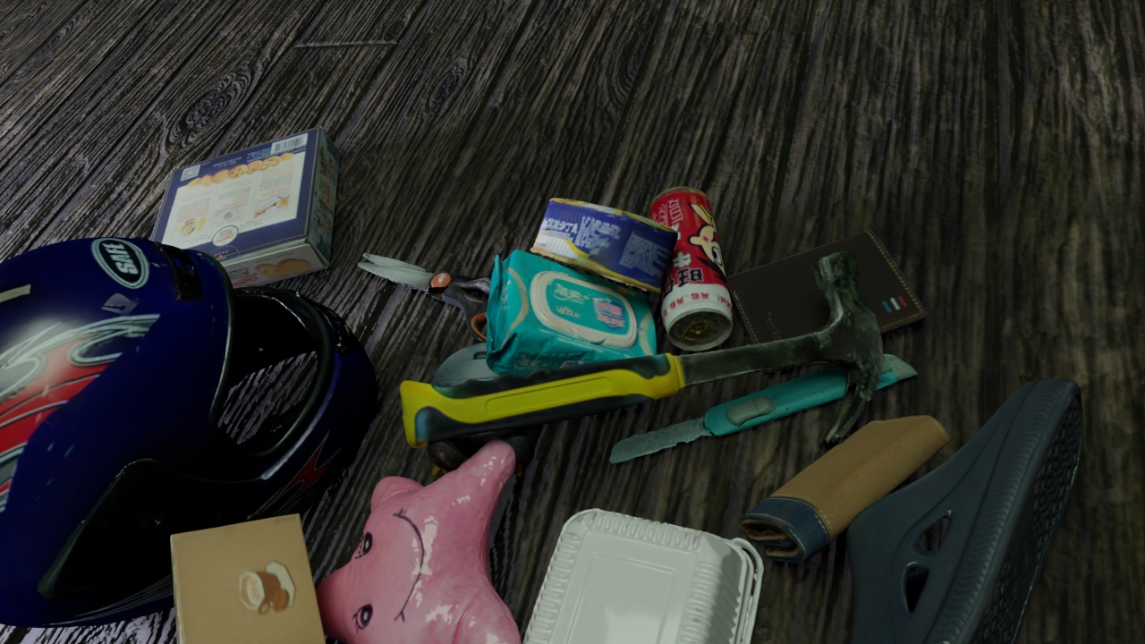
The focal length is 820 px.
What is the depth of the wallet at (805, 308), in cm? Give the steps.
Edge pixels: (744, 325), (901, 271)
Physical span ≈ 12.6 cm
Span in pixels = √((901 − 744)² + (325 − 271)²) = 166 px
Depth = focal length × physical span ÷ span in pixels = 820 × 12.6 ÷ 166 = 62.2 cm
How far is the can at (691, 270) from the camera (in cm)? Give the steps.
Edge pixels: (681, 186), (701, 351)
Physical span ≈ 13.2 cm
Span in pixels = √((701 − 681)² + (351 − 186)²) = 166 px
Depth = focal length × physical span ÷ span in pixels = 820 × 13.2 ÷ 166 = 65.2 cm
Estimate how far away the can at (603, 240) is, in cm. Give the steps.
Edge pixels: (543, 218), (671, 262)
Physical span ≈ 10.7 cm
Span in pixels = √((671 − 543)² + (262 − 218)²) = 135 px
Depth = focal length × physical span ÷ span in pixels = 820 × 10.7 ÷ 135 = 65.0 cm
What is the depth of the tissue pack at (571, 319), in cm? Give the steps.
Edge pixels: (485, 312), (653, 312)
Physical span ≈ 12.3 cm
Span in pixels = 653 − 485 = 168 px
Depth = focal length × physical span ÷ span in pixels = 820 × 12.3 ÷ 168 = 60.0 cm
